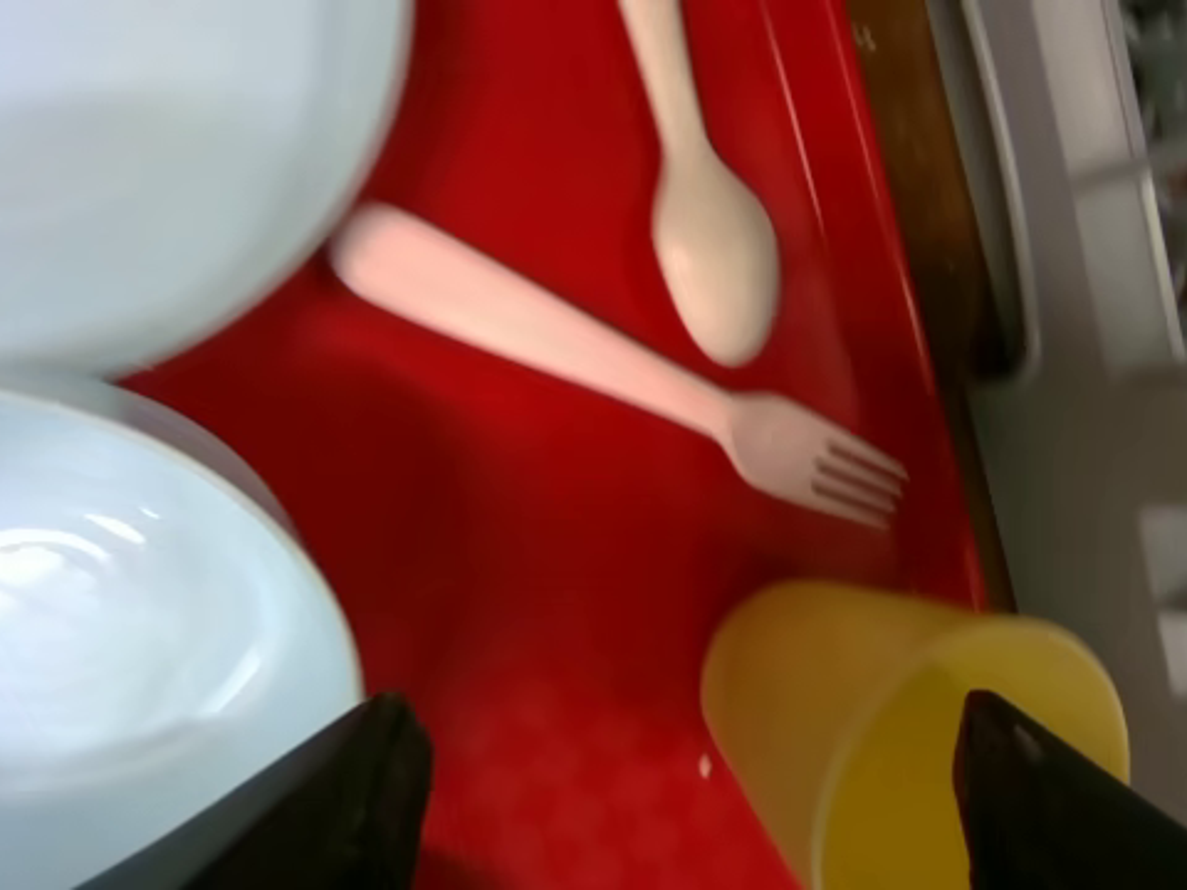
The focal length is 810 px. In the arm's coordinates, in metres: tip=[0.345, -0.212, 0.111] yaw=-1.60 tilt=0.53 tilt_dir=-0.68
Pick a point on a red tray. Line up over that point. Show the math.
Red tray: pixel (540, 535)
Going straight down, the gripper lands at: (536, 561)
Error right in the picture ≈ 0.001 m
Error up in the picture ≈ 0.007 m
Picture right, in the arm's axes = (cos(yaw), sin(yaw)) = (cos(-1.60), sin(-1.60)) = (-0.029, -1.000)
Picture up, in the arm's axes = (-sin(yaw), cos(yaw)) = (1.000, -0.029)
Move = error right × picture right + error up × picture up = 0.001 × (-0.029, -1.000) + 0.007 × (1.000, -0.029) = (0.007, -0.001) m
Target = tip + move = (0.345, -0.212) + (0.007, -0.001) = (0.352, -0.213) m
Distance to move = √(0.007² + (-0.001)²) = 0.007 m
Lined up before moving (within 0.02 m)? 0.007 < 0.02, so yes
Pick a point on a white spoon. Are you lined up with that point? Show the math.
White spoon: pixel (718, 248)
Going straight down, the gripper lands at: (536, 561)
Error right in the picture ≈ 0.045 m
Error up in the picture ≈ 0.081 m
Picture right, in the arm's axes = (cos(yaw), sin(yaw)) = (cos(-1.60), sin(-1.60)) = (-0.029, -1.000)
Picture up, in the arm's axes = (-sin(yaw), cos(yaw)) = (1.000, -0.029)
Move = error right × picture right + error up × picture up = 0.045 × (-0.029, -1.000) + 0.081 × (1.000, -0.029) = (0.080, -0.047) m
Target = tip + move = (0.345, -0.212) + (0.080, -0.047) = (0.425, -0.259) m
Distance to move = √(0.080² + (-0.047)²) = 0.093 m
Lined up (within 0.02 m)? 0.093 ≥ 0.02, so no
